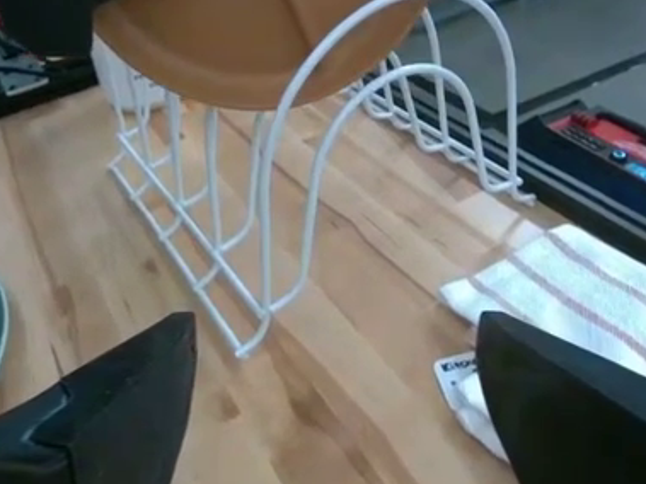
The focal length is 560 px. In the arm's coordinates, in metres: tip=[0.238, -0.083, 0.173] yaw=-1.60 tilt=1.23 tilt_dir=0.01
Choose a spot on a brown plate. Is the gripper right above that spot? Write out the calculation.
Brown plate: pixel (220, 26)
Spot straight below the gripper: below the image
Offset right in the image: about -0.055 m
Offset up in the image: about 0.217 m
Image right, in the arm's axes = (cos(yaw), sin(yaw)) = (cos(-1.60), sin(-1.60)) = (-0.029, -1.000)
Image up, in the arm's axes = (-sin(yaw), cos(yaw)) = (1.000, -0.029)
Move = offset right * image right + offset up * image up = -0.055 * (-0.029, -1.000) + 0.217 * (1.000, -0.029) = (0.219, 0.049) m
Goal = tip + move = (0.238, -0.083) + (0.219, 0.049) = (0.457, -0.034) m
Length of the move = sqrt(0.219^2 + 0.049^2) = 0.224 m
Lined up (within 0.02 m)? 0.224 >= 0.02, so no
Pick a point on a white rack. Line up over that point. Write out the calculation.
White rack: pixel (140, 159)
Spot straight below the gripper: below the image
Offset right in the image: about -0.181 m
Offset up in the image: about 0.363 m
Image right, in the arm's axes = (cos(yaw), sin(yaw)) = (cos(-1.60), sin(-1.60)) = (-0.029, -1.000)
Image up, in the arm's axes = (-sin(yaw), cos(yaw)) = (1.000, -0.029)
Move = offset right * image right + offset up * image up = -0.181 * (-0.029, -1.000) + 0.363 * (1.000, -0.029) = (0.368, 0.170) m
Goal = tip + move = (0.238, -0.083) + (0.368, 0.170) = (0.606, 0.087) m
Length of the move = sqrt(0.368^2 + 0.170^2) = 0.405 m
Lined up already (within 0.02 m)? 0.405 >= 0.02, so no
